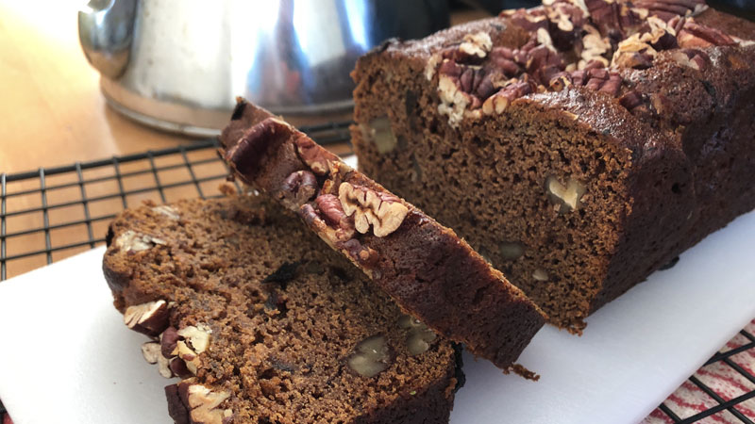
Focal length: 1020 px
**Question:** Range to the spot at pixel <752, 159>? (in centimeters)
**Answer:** 43.3 centimeters

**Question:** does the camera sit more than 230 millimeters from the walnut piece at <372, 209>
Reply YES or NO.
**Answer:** YES

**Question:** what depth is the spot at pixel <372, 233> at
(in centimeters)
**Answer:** 33.6 centimeters

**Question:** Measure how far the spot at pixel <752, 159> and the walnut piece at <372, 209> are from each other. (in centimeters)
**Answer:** 18.8 centimeters

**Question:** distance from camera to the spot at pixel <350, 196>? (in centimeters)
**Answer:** 34.4 centimeters

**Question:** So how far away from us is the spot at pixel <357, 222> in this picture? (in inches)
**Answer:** 13.3 inches

